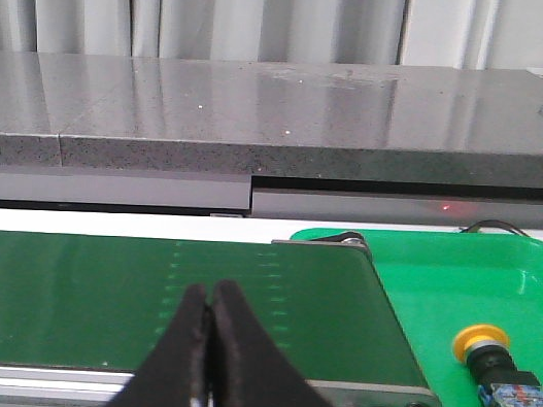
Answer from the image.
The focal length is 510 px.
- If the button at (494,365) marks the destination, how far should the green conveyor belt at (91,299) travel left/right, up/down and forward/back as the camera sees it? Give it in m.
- Right 0.271 meters / down 0.047 meters / forward 0.010 meters
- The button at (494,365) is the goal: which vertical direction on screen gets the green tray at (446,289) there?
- Down
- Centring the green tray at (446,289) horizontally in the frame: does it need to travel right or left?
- Left
